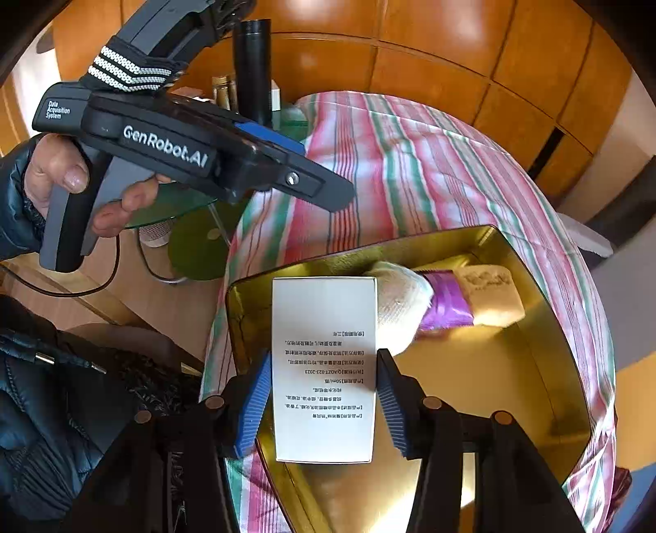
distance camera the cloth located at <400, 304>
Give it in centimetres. ~16.8 cm
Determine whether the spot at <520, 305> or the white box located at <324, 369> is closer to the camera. the white box located at <324, 369>
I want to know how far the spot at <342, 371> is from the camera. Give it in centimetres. ~11.5 cm
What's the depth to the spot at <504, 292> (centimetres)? ~19.5 cm
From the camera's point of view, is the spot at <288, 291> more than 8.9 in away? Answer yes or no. no
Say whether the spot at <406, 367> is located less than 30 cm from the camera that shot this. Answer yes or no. yes
